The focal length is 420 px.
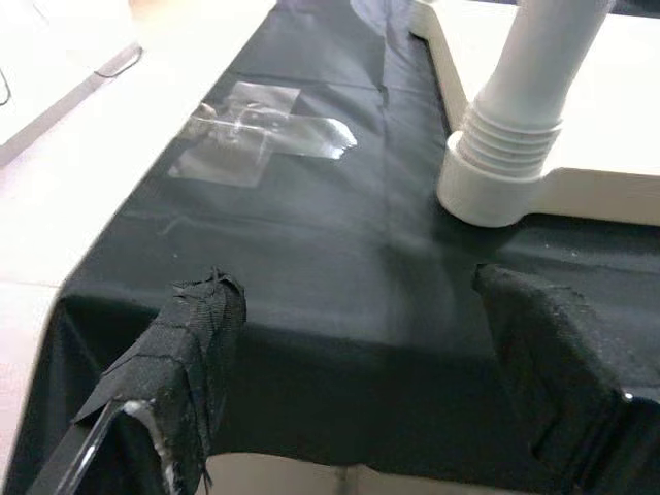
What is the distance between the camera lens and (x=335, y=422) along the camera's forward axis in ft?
0.66

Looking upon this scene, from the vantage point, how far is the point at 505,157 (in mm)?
212

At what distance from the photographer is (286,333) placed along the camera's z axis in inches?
7.02

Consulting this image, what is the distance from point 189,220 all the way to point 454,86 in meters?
0.24

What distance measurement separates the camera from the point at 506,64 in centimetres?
19.4

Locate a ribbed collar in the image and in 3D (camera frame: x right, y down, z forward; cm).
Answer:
(505, 155), at (8.7, -4.8, 21.1)

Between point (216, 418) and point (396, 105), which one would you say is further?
point (396, 105)

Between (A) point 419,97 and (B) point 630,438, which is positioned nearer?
(B) point 630,438

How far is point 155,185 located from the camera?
0.24 meters

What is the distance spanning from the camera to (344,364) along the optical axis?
178 mm

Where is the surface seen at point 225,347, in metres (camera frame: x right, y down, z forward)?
(-0.022, 0.020, 0.084)

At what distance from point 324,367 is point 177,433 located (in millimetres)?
119

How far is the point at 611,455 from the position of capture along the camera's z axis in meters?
0.06

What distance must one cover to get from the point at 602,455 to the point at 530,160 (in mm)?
177

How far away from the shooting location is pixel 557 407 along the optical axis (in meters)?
0.07

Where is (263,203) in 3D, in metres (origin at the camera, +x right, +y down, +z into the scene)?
(-0.041, -0.026, 0.237)

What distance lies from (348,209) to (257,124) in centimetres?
11.1

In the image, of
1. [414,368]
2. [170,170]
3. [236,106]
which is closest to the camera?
[414,368]
